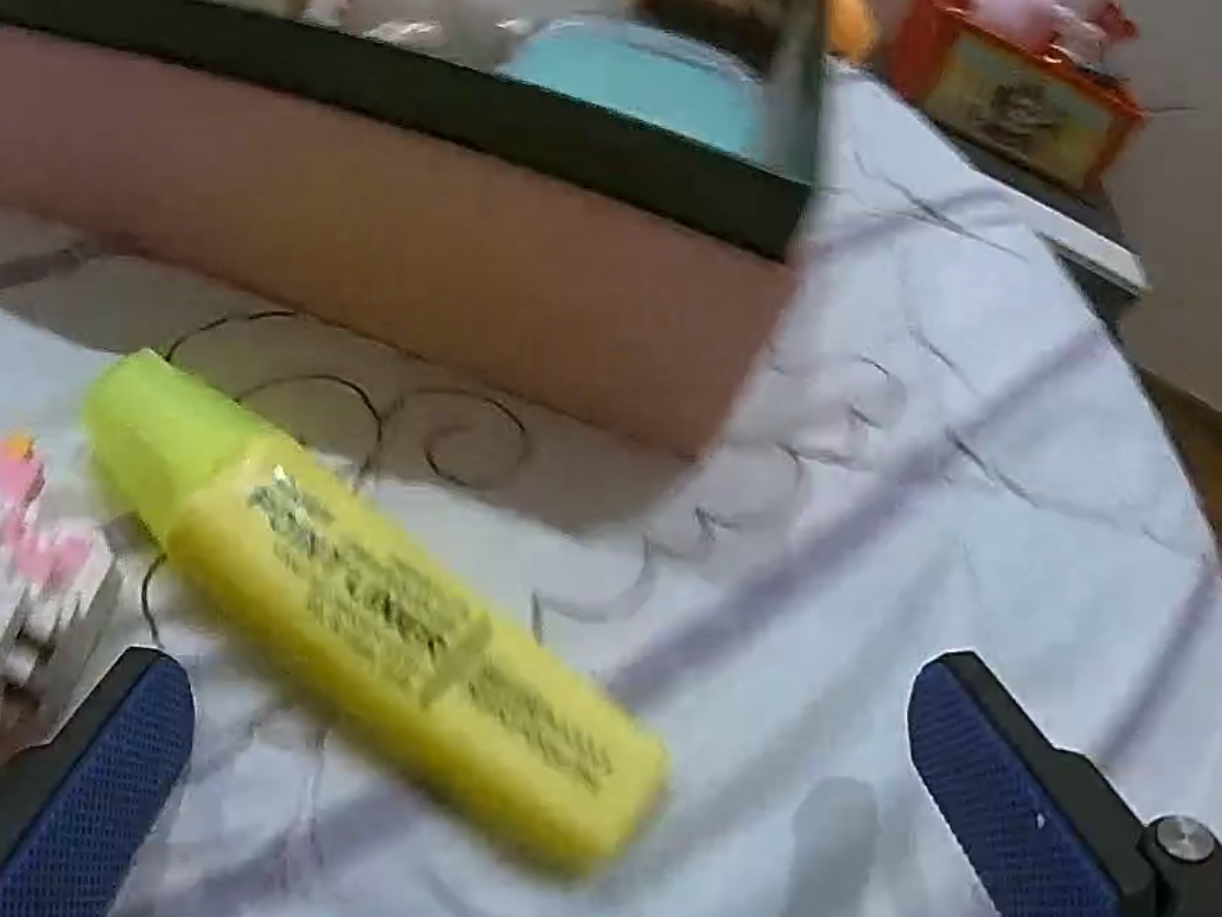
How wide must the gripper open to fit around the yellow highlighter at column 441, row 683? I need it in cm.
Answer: ~2.4 centimetres
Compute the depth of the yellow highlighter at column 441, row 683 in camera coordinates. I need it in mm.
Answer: ~104 millimetres
